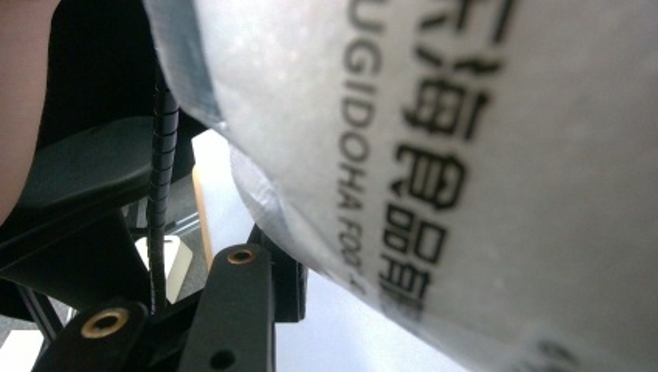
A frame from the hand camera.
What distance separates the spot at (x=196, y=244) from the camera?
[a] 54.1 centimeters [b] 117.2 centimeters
[b] 117.2 centimeters
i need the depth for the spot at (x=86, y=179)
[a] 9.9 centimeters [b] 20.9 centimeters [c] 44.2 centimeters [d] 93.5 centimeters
[b] 20.9 centimeters
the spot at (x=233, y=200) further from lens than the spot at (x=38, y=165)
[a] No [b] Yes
[b] Yes
